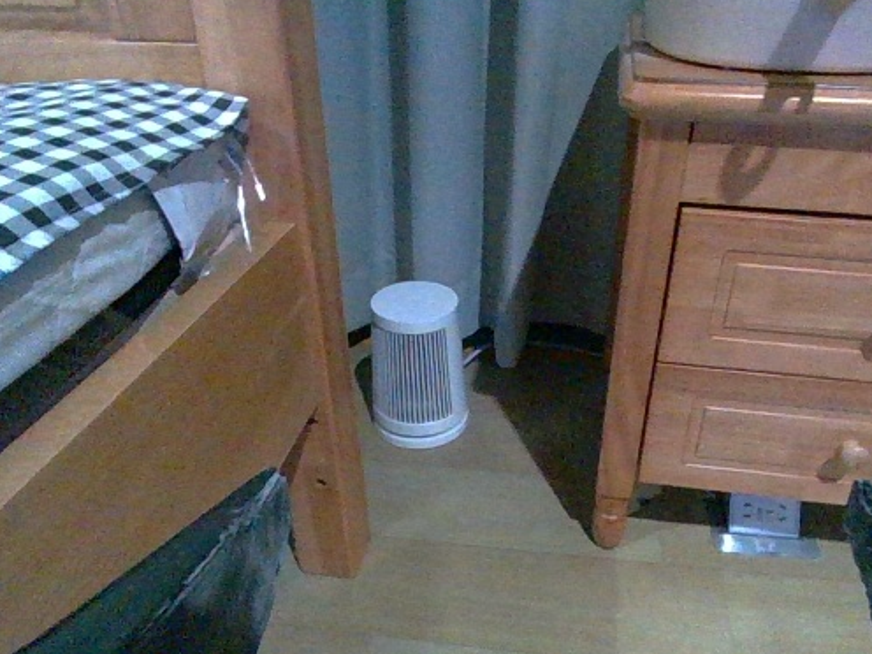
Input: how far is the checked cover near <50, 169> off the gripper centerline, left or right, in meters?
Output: Roughly 0.216 m left.
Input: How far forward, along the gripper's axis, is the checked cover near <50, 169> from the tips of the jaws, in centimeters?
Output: About 23.8 cm along the axis.
